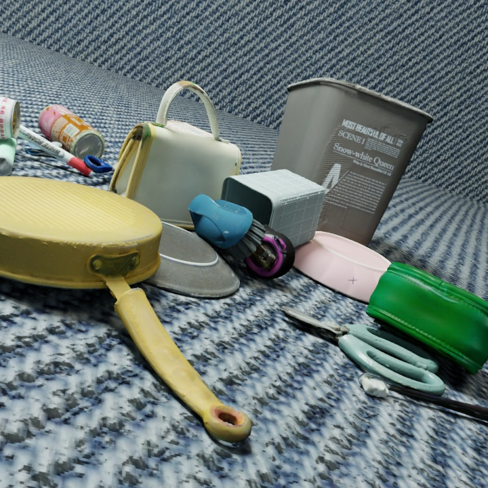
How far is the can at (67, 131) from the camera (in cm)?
97.6
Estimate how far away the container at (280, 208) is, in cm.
81.3
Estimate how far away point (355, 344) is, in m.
0.625
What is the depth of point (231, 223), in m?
0.704
